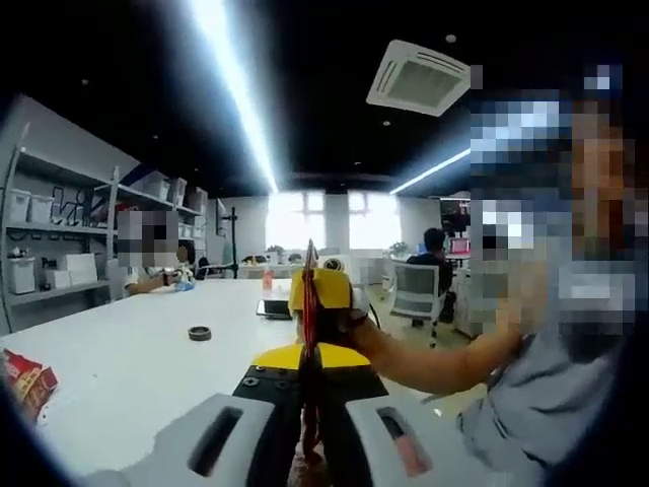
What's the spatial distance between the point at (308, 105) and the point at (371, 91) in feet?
2.7 feet

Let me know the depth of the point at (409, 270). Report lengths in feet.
6.5 feet

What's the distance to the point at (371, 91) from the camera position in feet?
5.4 feet

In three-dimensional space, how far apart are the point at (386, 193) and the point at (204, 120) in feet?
15.9 feet

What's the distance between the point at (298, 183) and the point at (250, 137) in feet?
9.0 feet

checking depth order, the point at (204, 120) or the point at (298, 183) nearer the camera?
the point at (204, 120)

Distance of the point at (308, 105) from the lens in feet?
7.1 feet

